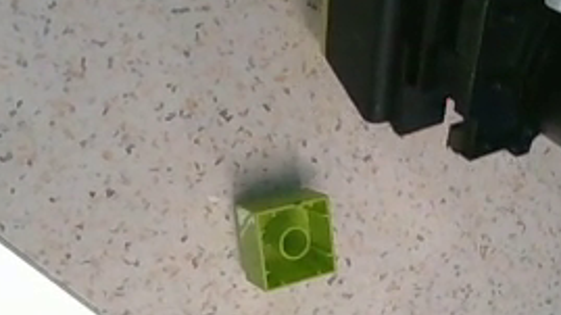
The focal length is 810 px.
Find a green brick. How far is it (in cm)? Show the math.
Location: (284, 232)
Edges: (241, 249), (331, 230)
Apparent size = sqrt((331 - 241)^2 + (249 - 230)^2) = 92 px
Actual size: about 3.6 cm
Distance from the camera = focal length * actual size / apparent size = 810 * 3.6 / 92 = 31.7 cm
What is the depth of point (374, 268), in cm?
35.6
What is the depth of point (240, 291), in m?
0.33
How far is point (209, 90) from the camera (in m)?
0.31
